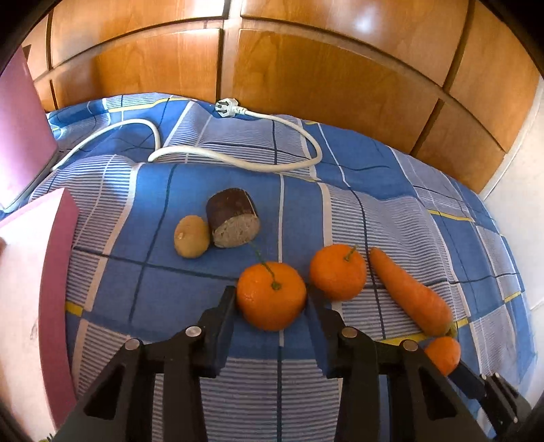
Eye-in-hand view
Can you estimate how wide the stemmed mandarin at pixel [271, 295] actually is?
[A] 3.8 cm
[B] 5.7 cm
A
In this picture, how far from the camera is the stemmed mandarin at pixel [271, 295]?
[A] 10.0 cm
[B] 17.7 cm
A
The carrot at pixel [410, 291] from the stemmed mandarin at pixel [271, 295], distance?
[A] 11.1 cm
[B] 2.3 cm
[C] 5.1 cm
A
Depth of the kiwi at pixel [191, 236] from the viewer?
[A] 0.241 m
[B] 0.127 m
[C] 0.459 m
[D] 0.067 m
B
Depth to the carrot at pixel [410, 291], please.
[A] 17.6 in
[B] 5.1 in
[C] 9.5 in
B
